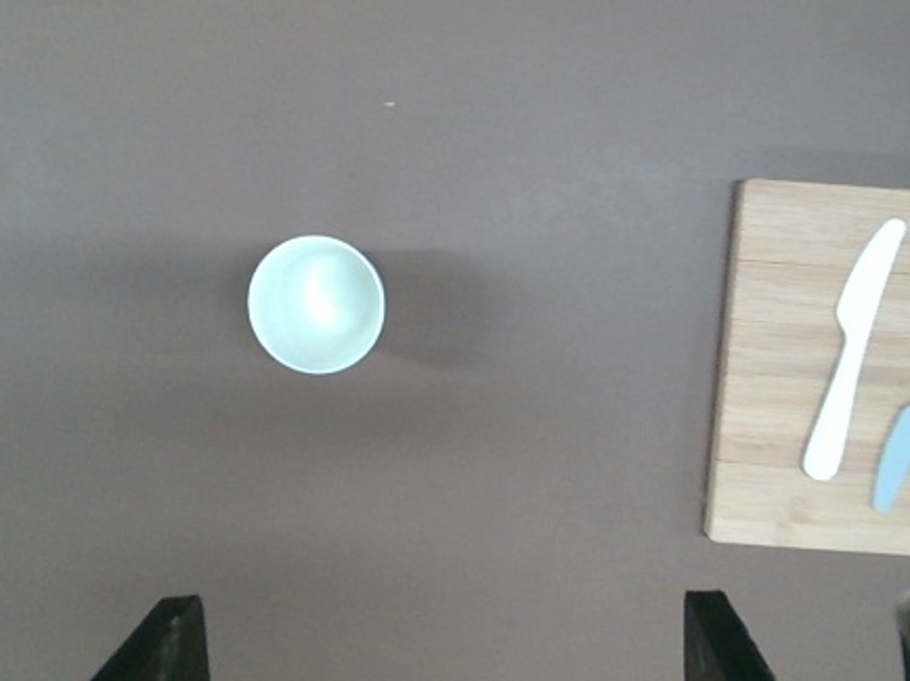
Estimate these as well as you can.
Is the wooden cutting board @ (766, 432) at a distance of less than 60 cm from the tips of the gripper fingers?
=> Yes
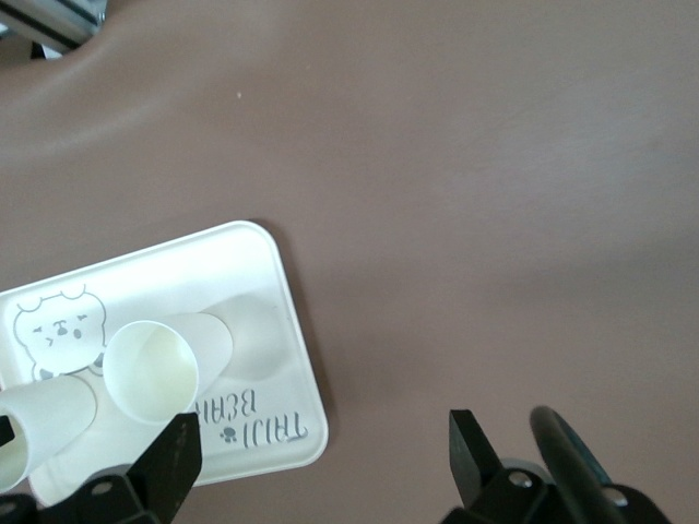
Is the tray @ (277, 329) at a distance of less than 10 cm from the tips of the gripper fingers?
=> No
